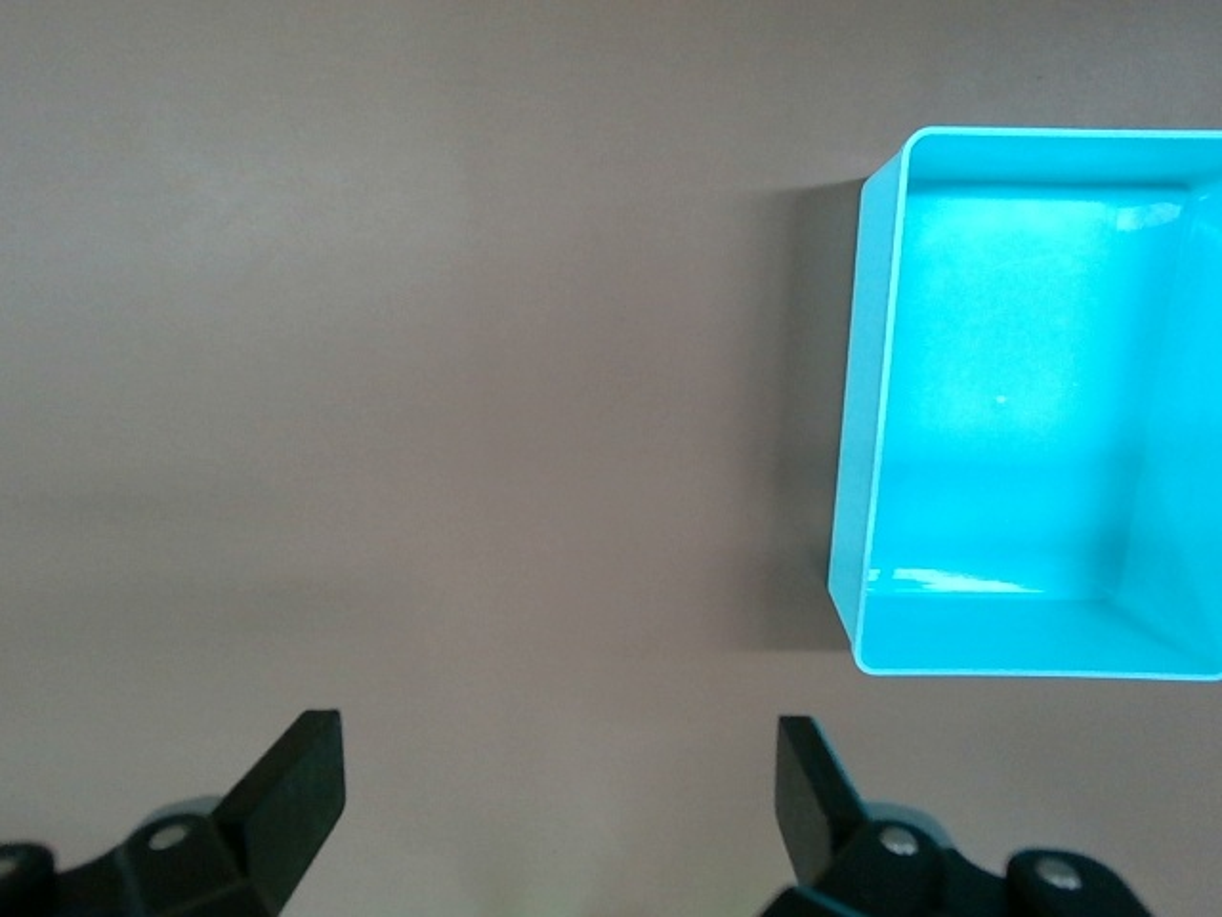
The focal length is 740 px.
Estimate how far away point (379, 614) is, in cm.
54.5
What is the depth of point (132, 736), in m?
0.572
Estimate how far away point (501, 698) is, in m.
0.559
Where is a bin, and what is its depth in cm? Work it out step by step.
Position in the image: (862, 423)
Opposite edges: (1024, 674), (1032, 128)
Apparent size = √((1032 - 1024)² + (674 - 128)²) = 546 px
Physical size ≈ 31.0 cm
Depth = focal length · physical size / apparent size = 740 · 31.0 / 546 = 42.0 cm
